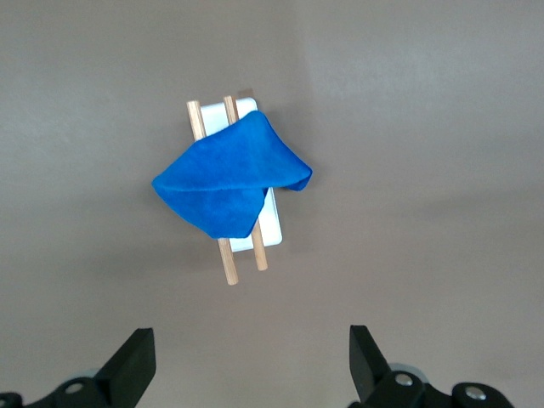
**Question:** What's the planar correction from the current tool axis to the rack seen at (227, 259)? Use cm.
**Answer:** 5.3 centimetres left and 3.0 centimetres down

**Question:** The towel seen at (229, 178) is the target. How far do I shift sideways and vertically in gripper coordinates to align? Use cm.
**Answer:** 4.6 centimetres left and 7.6 centimetres up

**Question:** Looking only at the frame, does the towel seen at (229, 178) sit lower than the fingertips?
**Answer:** no

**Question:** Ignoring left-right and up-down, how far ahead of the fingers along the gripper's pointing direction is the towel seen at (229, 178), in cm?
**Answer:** 24.8 centimetres

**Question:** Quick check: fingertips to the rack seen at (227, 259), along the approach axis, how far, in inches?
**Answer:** 10.7 inches

